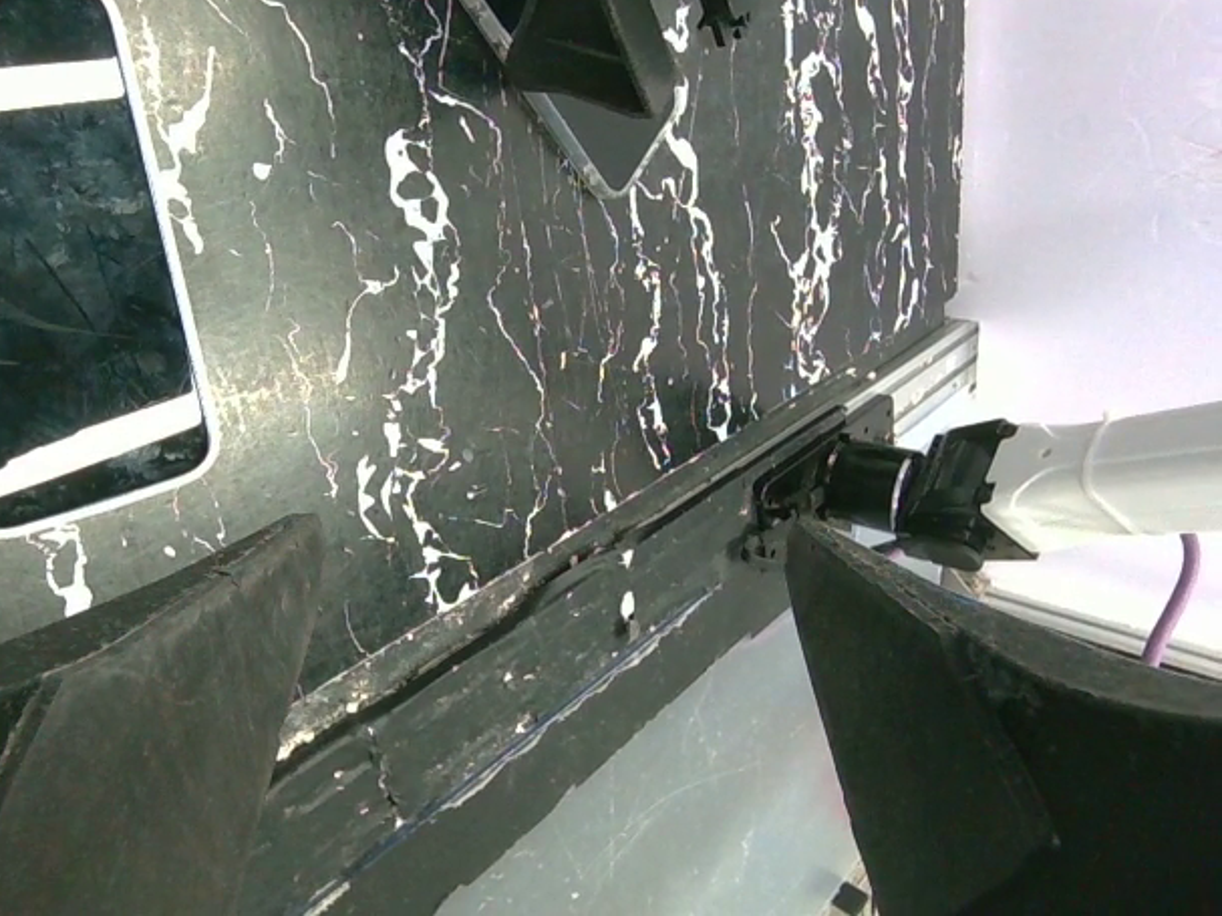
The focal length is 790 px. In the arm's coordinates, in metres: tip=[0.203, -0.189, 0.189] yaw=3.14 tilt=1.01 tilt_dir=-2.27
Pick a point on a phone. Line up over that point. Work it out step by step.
Phone: pixel (75, 413)
Spot straight below the gripper: (211, 435)
Gap right in the image ≈ -0.039 m
Gap up in the image ≈ 0.010 m
Image right, in the arm's axes = (cos(yaw), sin(yaw)) = (cos(3.14), sin(3.14)) = (-1.000, 0.002)
Image up, in the arm's axes = (-sin(yaw), cos(yaw)) = (-0.002, -1.000)
Move = gap right * image right + gap up * image up = -0.039 * (-1.000, 0.002) + 0.010 * (-0.002, -1.000) = (0.039, -0.010) m
Goal = tip + move = (0.203, -0.189) + (0.039, -0.010) = (0.242, -0.199) m
Length of the move = sqrt(0.039^2 + (-0.010)^2) = 0.040 m
Lined up before the move (within 0.02 m)? 0.040 >= 0.02, so no
